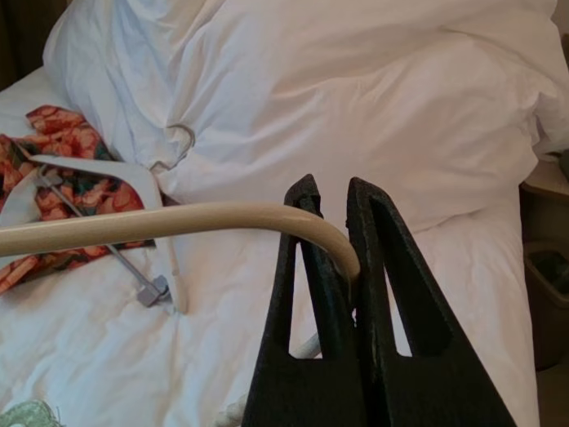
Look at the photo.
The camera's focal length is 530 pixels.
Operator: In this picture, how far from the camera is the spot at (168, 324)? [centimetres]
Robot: 76.1 cm
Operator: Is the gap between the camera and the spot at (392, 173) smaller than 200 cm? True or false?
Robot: true
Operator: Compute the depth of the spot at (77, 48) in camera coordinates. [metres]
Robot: 1.087 m
